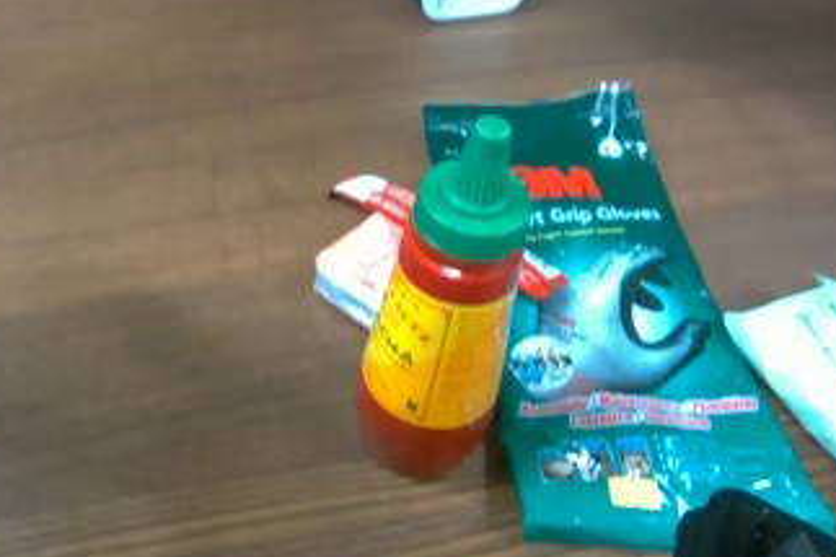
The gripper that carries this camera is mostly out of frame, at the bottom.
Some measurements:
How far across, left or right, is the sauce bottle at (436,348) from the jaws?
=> 53mm right
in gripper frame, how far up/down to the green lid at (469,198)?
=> 43mm down
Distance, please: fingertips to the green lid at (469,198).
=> 207mm
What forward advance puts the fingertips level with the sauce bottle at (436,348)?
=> 199mm
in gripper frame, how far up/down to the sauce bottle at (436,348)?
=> 108mm down
